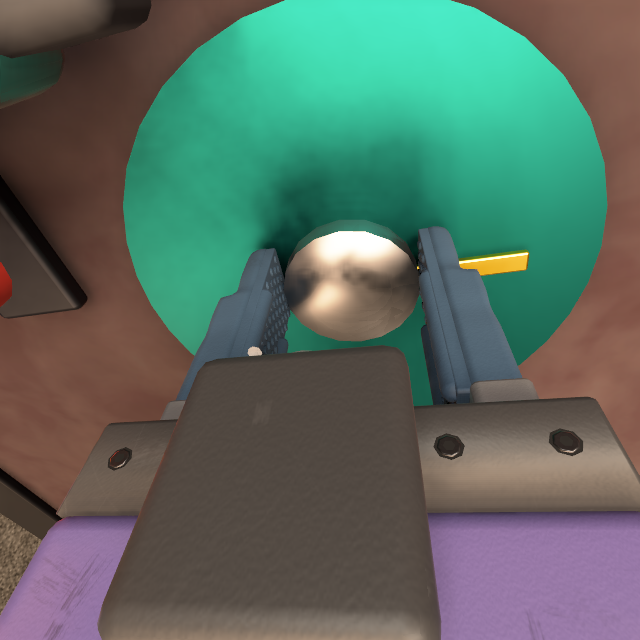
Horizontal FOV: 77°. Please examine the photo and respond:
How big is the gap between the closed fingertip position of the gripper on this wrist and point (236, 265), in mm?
45

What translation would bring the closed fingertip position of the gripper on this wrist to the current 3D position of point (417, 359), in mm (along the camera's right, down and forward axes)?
(34, 38, 29)

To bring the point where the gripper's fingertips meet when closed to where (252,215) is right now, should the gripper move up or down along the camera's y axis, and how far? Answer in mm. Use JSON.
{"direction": "up", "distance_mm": 18}

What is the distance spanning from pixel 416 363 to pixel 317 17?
0.138 meters

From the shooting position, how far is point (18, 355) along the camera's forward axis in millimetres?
227

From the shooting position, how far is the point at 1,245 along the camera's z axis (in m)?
0.166

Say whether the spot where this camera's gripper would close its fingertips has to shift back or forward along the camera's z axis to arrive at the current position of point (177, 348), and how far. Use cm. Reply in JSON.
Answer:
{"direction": "forward", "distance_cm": 5.5}

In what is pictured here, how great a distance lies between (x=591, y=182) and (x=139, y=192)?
0.153 meters

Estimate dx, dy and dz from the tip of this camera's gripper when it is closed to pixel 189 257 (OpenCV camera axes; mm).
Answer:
(-64, -5, 3)

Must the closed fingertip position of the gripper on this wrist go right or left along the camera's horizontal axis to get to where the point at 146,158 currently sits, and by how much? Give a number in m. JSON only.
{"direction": "left", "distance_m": 0.070}

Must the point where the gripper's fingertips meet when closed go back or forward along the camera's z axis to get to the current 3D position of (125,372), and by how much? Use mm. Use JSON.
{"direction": "forward", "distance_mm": 72}

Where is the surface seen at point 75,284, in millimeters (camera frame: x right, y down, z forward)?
(-113, -16, 185)

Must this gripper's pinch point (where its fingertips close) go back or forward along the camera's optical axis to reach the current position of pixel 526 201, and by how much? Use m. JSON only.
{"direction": "back", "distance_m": 0.023}

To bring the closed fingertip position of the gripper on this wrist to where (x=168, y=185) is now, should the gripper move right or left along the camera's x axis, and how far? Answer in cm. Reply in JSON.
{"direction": "left", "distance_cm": 6.5}

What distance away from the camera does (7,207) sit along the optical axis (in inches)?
6.15

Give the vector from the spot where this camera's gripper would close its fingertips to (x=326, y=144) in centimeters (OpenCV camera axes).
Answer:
(-1.0, -3.6, -2.9)

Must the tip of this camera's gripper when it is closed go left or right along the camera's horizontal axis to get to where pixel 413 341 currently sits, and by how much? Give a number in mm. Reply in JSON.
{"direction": "right", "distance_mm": 30}

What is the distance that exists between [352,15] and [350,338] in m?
0.107

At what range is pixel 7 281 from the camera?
117 mm

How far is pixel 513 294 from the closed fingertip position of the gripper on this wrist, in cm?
6.6
